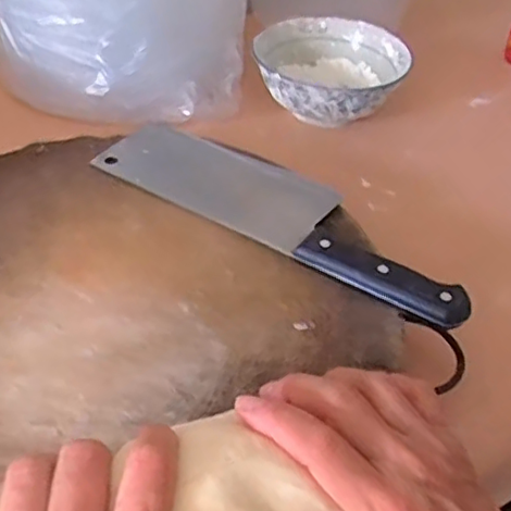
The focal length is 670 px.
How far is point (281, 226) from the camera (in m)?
0.469
